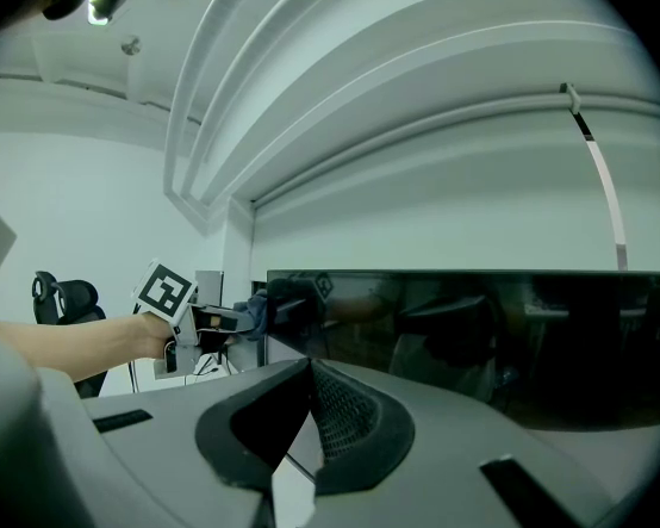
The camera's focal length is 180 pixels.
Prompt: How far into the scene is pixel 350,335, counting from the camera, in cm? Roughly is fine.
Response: 16 cm.

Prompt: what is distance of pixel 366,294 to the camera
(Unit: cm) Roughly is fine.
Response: 15 cm.

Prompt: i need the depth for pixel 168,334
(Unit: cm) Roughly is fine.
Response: 17 cm.

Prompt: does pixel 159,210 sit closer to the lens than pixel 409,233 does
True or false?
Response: False.

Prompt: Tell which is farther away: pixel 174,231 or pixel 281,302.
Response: Pixel 174,231.

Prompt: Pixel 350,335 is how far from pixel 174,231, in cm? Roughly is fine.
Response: 213 cm.

